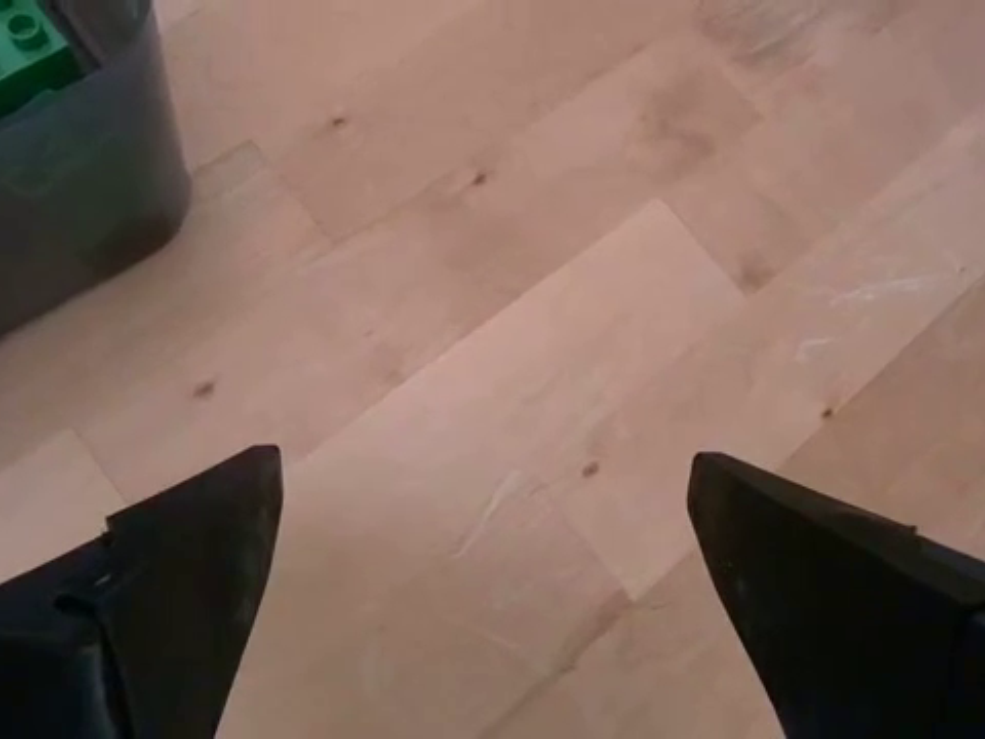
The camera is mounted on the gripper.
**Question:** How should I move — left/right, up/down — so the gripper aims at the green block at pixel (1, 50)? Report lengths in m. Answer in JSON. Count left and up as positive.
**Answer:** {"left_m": 0.131, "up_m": 0.079}

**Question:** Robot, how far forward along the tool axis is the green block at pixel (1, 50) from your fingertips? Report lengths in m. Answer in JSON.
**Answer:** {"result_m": 0.109}

